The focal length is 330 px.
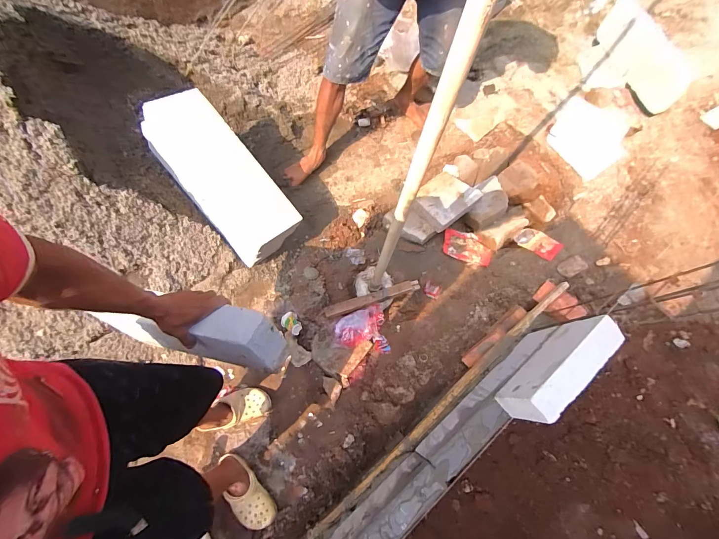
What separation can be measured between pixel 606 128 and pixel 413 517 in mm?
1827

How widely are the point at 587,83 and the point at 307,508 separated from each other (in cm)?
226.2

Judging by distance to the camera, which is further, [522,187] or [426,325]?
[522,187]

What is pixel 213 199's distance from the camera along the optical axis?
1.20 metres

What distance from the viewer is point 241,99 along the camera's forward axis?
54.72 inches

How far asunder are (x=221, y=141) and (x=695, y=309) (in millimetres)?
1896

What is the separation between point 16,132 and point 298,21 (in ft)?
4.36

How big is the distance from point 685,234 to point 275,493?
191.5 centimetres

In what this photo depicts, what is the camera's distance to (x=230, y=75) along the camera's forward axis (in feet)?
4.73

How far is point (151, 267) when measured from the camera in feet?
3.54

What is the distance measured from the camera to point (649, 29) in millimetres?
1519

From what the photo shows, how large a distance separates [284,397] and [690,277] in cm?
167.2

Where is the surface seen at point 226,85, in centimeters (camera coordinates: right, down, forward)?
(-54.8, -76.2, 136.6)

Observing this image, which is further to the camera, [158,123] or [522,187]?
[522,187]

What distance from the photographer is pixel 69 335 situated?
1.01 m

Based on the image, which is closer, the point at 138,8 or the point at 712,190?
the point at 138,8

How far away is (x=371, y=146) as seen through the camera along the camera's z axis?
5.107 feet

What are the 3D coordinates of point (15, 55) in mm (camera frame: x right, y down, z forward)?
(-957, -596, 918)

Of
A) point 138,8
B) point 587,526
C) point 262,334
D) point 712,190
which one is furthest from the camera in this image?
point 712,190

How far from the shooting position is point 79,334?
1.03m

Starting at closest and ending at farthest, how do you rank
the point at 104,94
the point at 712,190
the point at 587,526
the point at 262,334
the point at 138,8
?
the point at 262,334 < the point at 587,526 < the point at 104,94 < the point at 138,8 < the point at 712,190

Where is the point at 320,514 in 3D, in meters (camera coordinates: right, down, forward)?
(-0.137, 0.854, 1.151)

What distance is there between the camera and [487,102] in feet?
5.53
